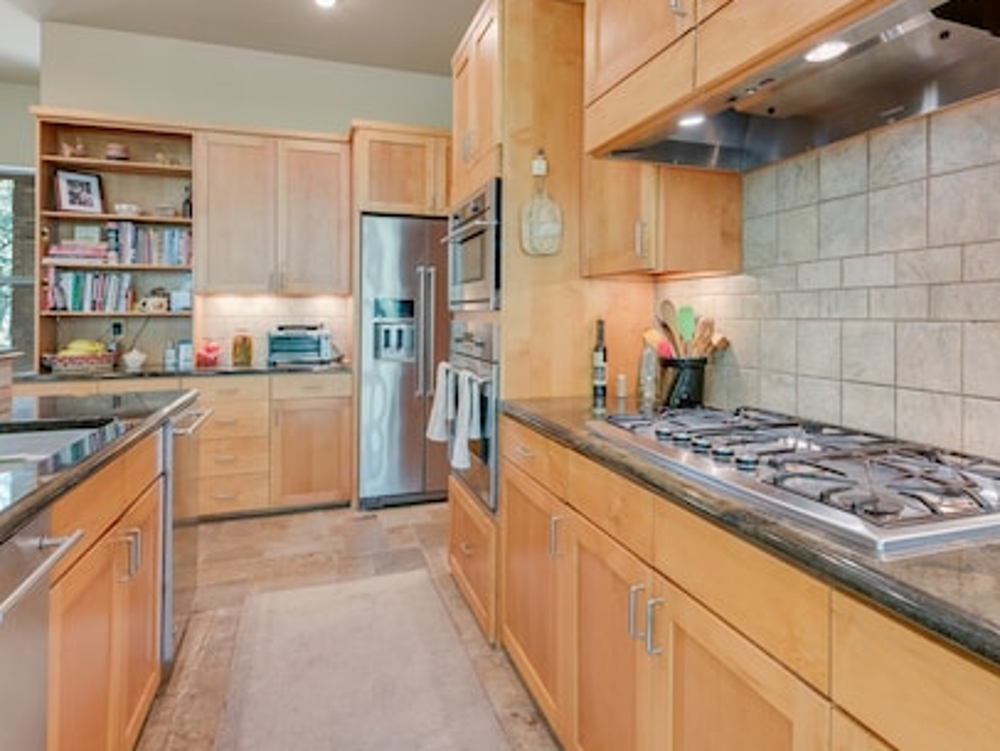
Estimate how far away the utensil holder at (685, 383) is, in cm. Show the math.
Opposite edges: (682, 357), (682, 408)
Real size ~ 16.3 cm
Size in pixels = 408 - 357 = 51 px
Focal length ~ 640 px
Distance from the camera = focal length * real size / size in pixels = 640 * 16.3 / 51 = 204.5 cm
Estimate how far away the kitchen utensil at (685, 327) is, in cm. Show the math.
Opposite edges: (687, 304), (683, 356)
Real size ~ 17.4 cm
Size in pixels = sqrt((687 - 683)**2 + (356 - 304)**2) = 52 px
Distance from the camera = focal length * real size / size in pixels = 640 * 17.4 / 52 = 214.2 cm
